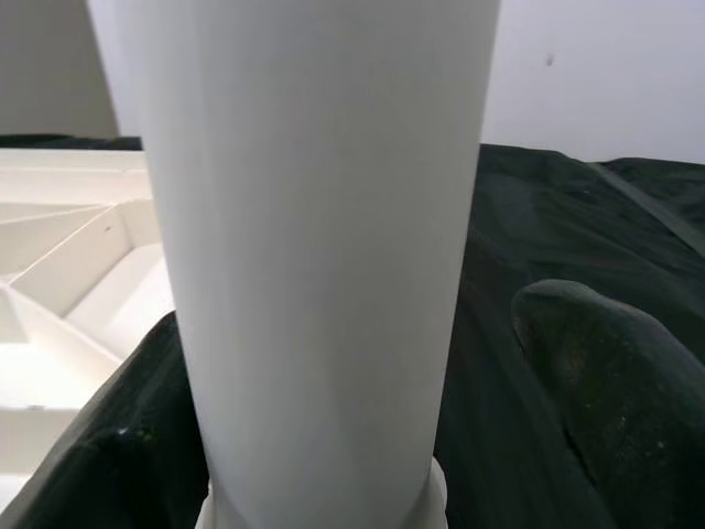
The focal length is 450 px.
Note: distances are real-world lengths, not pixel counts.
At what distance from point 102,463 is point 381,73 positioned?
0.057 meters

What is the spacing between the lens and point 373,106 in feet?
0.145

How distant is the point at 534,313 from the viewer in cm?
8.9

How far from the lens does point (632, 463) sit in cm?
6.1

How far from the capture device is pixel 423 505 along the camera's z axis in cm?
7.4

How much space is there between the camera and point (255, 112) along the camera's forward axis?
44 millimetres

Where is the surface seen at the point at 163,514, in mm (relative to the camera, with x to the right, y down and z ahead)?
(-25, 34, 59)

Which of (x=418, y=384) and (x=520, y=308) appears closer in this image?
(x=418, y=384)

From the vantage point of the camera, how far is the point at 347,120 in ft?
0.146

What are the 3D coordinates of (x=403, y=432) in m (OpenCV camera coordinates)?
(0.007, 0.024, 0.061)

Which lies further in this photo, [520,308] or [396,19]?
[520,308]

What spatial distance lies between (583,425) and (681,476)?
0.016m

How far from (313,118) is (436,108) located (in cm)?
1.3

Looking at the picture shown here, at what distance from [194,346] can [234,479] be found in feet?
0.069

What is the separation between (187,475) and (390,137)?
54 mm

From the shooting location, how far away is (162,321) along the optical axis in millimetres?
74

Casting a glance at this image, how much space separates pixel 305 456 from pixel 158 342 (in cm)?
2.9

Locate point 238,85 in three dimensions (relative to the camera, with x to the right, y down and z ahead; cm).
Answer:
(-1.1, -1.7, 4.4)

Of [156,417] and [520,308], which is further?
[520,308]

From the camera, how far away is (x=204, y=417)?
0.204ft

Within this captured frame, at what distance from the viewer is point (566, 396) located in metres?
0.077
